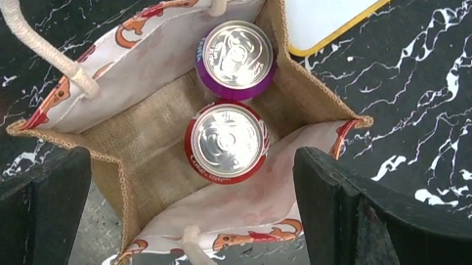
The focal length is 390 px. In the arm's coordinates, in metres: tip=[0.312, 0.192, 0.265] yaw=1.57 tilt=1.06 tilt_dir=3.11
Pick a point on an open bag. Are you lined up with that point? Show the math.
Open bag: pixel (145, 155)
Spot straight below the gripper: (185, 169)
Gap right in the picture ~ -0.041 m
Gap up in the picture ~ 0.013 m
Picture right, in the arm's axes = (cos(yaw), sin(yaw)) = (cos(1.57), sin(1.57)) = (0.001, 1.000)
Picture up, in the arm's axes = (-sin(yaw), cos(yaw)) = (-1.000, 0.001)
Move = gap right * picture right + gap up * picture up = -0.041 * (0.001, 1.000) + 0.013 * (-1.000, 0.001) = (-0.013, -0.041) m
Goal = tip + move = (0.312, 0.192) + (-0.013, -0.041) = (0.299, 0.151) m
Distance to move = sqrt((-0.013)**2 + (-0.041)**2) = 0.043 m
Lined up (within 0.02 m)? 0.043 >= 0.02, so no
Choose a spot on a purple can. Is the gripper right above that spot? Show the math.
Purple can: pixel (236, 58)
Spot straight below the gripper: (185, 169)
Gap right in the picture ~ 0.036 m
Gap up in the picture ~ 0.080 m
Picture right, in the arm's axes = (cos(yaw), sin(yaw)) = (cos(1.57), sin(1.57)) = (0.001, 1.000)
Picture up, in the arm's axes = (-sin(yaw), cos(yaw)) = (-1.000, 0.001)
Move = gap right * picture right + gap up * picture up = 0.036 * (0.001, 1.000) + 0.080 * (-1.000, 0.001) = (-0.080, 0.036) m
Goal = tip + move = (0.312, 0.192) + (-0.080, 0.036) = (0.232, 0.228) m
Distance to move = sqrt((-0.080)**2 + 0.036**2) = 0.088 m
Lined up (within 0.02 m)? 0.088 >= 0.02, so no
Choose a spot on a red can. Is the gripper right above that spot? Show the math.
Red can: pixel (227, 141)
Spot straight below the gripper: (185, 169)
Gap right in the picture ~ 0.029 m
Gap up in the picture ~ 0.017 m
Picture right, in the arm's axes = (cos(yaw), sin(yaw)) = (cos(1.57), sin(1.57)) = (0.001, 1.000)
Picture up, in the arm's axes = (-sin(yaw), cos(yaw)) = (-1.000, 0.001)
Move = gap right * picture right + gap up * picture up = 0.029 * (0.001, 1.000) + 0.017 * (-1.000, 0.001) = (-0.017, 0.029) m
Goal = tip + move = (0.312, 0.192) + (-0.017, 0.029) = (0.295, 0.221) m
Distance to move = sqrt((-0.017)**2 + 0.029**2) = 0.034 m
Lined up (within 0.02 m)? 0.034 >= 0.02, so no
